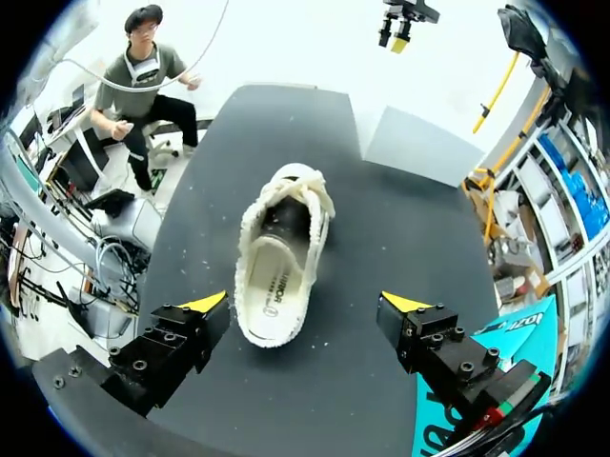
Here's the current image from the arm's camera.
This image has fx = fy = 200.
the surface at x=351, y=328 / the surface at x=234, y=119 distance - 0.515 m.
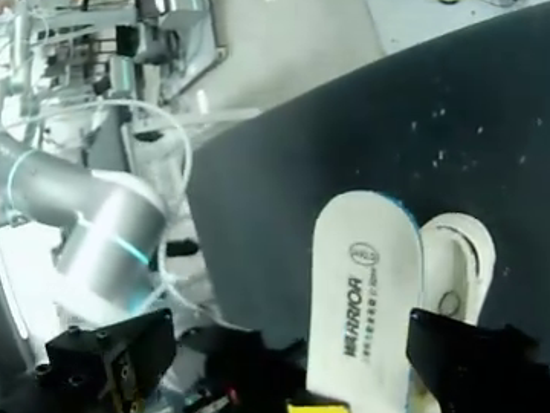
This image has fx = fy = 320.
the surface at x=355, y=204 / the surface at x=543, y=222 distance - 0.185 m.
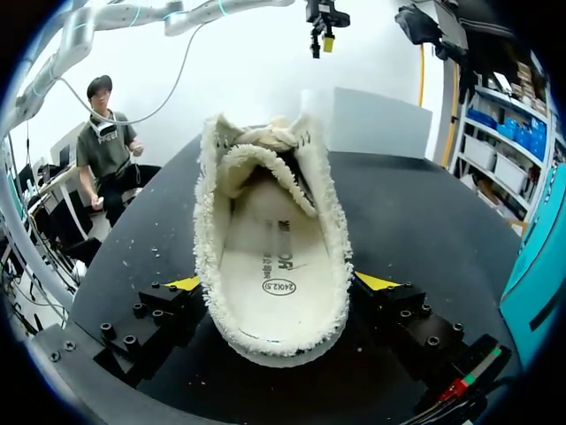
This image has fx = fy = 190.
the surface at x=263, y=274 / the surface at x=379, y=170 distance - 0.297 m.
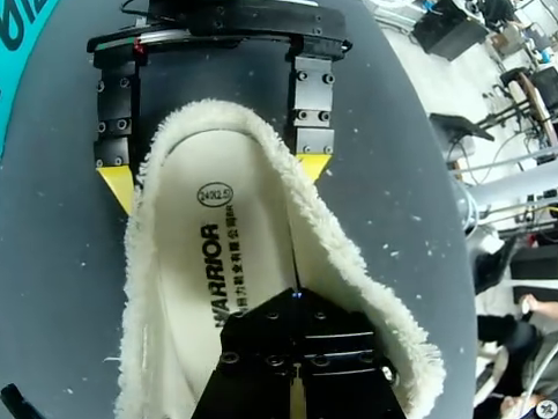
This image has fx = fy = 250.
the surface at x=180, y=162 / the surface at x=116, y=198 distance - 0.057 m.
